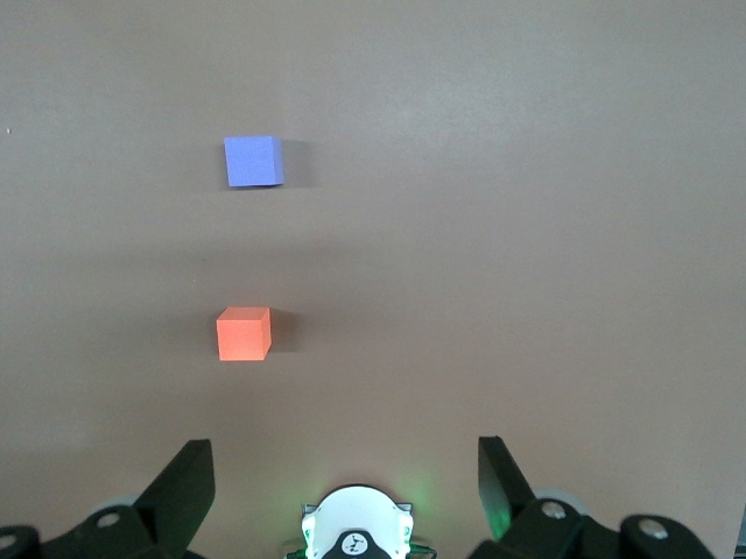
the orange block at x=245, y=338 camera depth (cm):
62.6
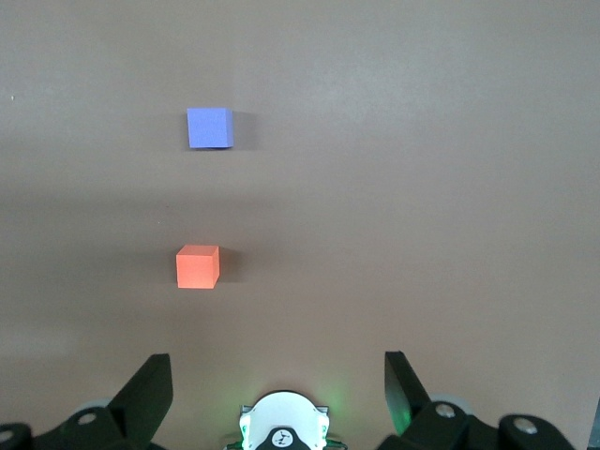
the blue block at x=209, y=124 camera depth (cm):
56.5
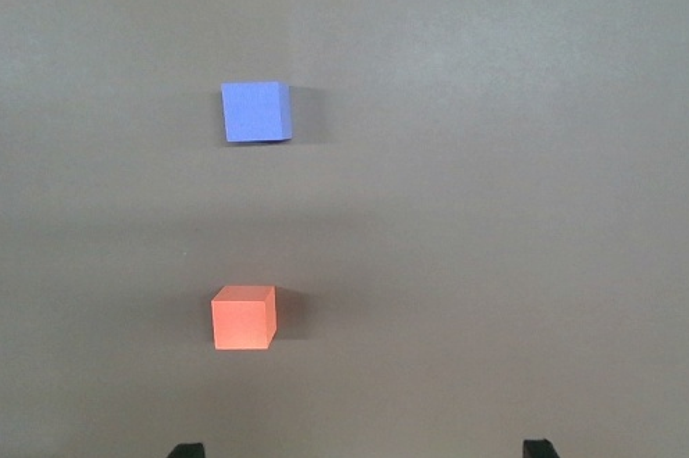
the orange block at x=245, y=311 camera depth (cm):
62.3
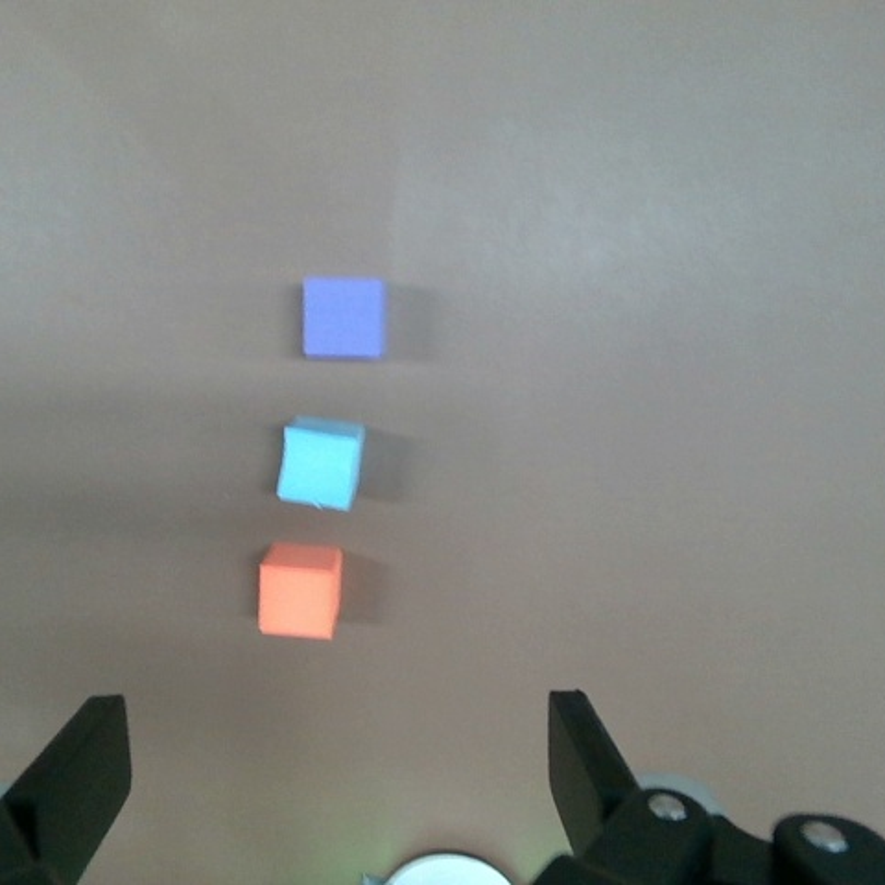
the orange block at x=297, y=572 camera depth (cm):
60.5
